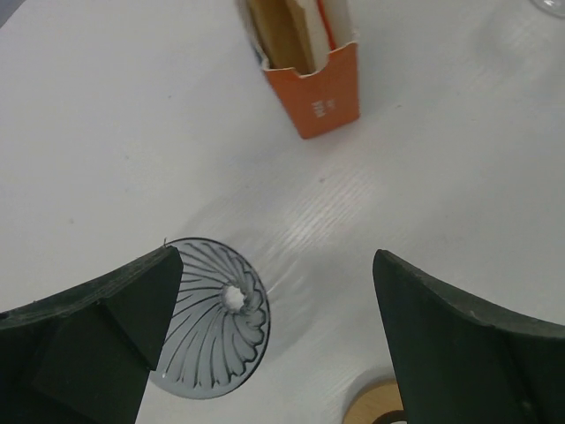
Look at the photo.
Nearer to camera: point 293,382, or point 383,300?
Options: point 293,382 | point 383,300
point 383,300
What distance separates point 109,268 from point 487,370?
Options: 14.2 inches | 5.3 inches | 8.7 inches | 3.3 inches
14.2 inches
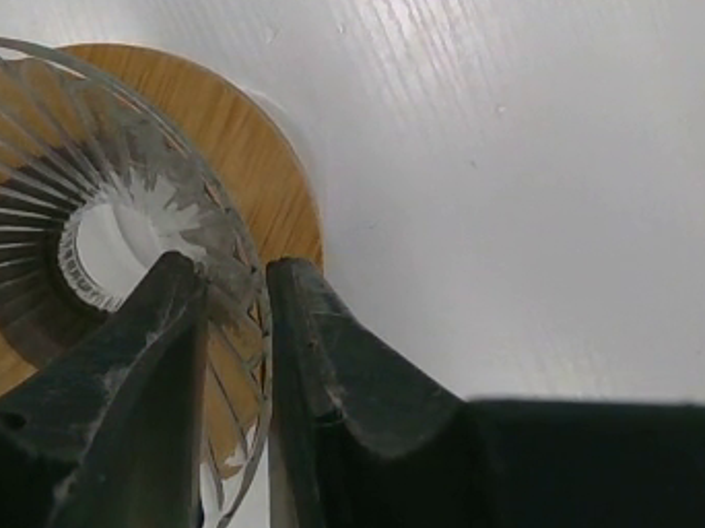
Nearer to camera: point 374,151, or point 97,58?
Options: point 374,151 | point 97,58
point 97,58
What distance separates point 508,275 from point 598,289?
1.4 inches
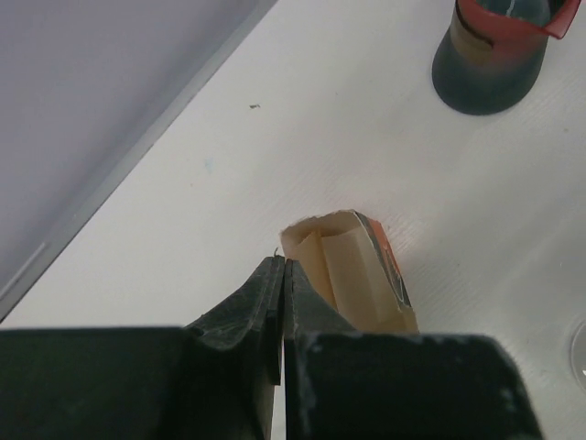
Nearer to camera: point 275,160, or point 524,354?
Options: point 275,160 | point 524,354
point 524,354
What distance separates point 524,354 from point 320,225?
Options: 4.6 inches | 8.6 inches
8.6 inches
